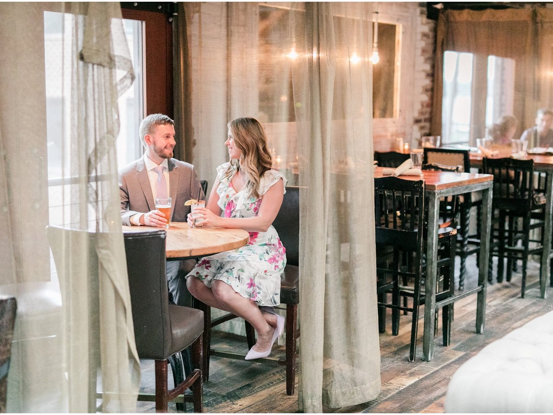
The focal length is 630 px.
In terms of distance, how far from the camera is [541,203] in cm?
523

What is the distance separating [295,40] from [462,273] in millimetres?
2681

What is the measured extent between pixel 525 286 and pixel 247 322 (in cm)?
285

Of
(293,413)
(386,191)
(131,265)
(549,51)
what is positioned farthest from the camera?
(549,51)

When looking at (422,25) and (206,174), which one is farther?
(422,25)

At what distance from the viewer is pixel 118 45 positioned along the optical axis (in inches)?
78.2

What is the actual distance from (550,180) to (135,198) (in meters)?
3.36

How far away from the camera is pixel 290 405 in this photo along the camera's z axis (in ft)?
10.2

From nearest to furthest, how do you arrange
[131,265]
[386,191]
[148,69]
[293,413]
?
[131,265], [293,413], [386,191], [148,69]

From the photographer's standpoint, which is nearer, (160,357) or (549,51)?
(160,357)

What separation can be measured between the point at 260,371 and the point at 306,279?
3.02 ft

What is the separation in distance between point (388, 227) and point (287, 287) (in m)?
0.99

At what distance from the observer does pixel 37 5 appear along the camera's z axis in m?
1.95

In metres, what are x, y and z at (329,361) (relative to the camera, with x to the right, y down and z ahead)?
(0.26, 0.74, 3.01)

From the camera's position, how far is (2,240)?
201 centimetres

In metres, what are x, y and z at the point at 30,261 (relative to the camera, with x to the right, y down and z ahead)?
(-0.80, 0.18, 2.03)

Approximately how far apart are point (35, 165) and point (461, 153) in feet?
13.9

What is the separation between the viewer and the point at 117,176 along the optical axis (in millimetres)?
2039

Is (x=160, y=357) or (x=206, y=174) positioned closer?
(x=160, y=357)

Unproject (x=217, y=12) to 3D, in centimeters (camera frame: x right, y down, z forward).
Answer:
(-39, -131, 421)

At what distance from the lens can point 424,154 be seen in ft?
19.2

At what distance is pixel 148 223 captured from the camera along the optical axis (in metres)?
3.17

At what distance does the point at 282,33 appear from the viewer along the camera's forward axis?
14.3 ft
